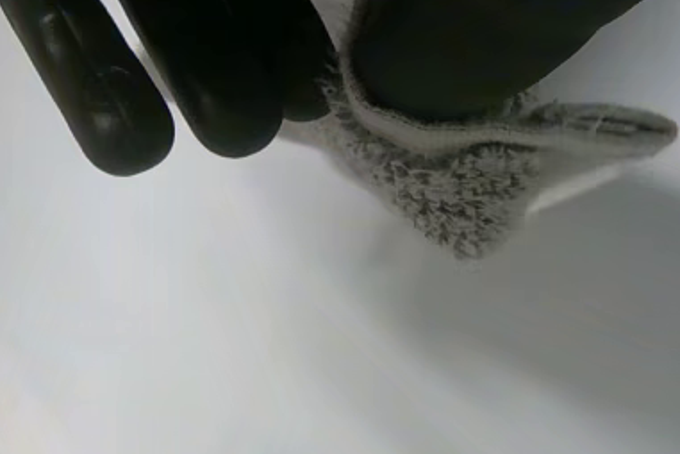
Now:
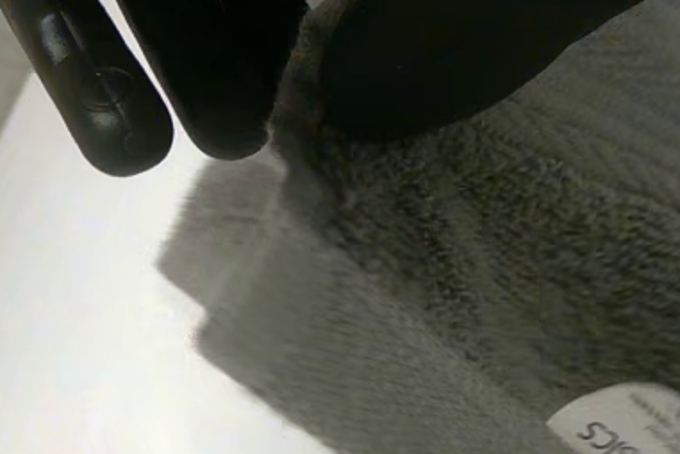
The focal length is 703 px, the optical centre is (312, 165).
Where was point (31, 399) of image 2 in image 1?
[35, 264]
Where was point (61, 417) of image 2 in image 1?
[66, 278]
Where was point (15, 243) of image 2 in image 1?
[3, 128]
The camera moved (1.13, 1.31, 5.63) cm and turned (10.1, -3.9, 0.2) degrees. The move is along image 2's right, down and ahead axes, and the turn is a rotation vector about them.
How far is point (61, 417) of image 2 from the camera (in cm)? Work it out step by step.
In image 1: (66, 278)
Lens distortion: small
Corrected for the turn = (66, 278) rotated by (-10.1, 3.9, -0.2) degrees = (110, 407)
Shift in x = 110 − 61 = 49 px
Pixels from centre = 110 − 312 = -202 px
Depth = (focal length × move right − pixels from centre × move ahead) ÷ shift = (703 × 1.13 − (-202) × 5.63) ÷ 49 = (794.39 − (-1137.26)) ÷ 49 = 1931.65 ÷ 49 = 39.4 cm
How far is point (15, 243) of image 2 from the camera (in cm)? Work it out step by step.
In image 1: (3, 128)
Lens distortion: small
Corrected for the turn = (3, 128) rotated by (-10.1, 3.9, -0.2) degrees = (57, 253)
Shift in x = 57 − 15 = 42 px
Pixels from centre = 57 − 312 = -255 px
Depth = (focal length × move right − pixels from centre × move ahead) ÷ shift = (703 × 1.13 − (-255) × 5.63) ÷ 42 = (794.39 − (-1435.65)) ÷ 42 = 2230.04 ÷ 42 = 53.1 cm
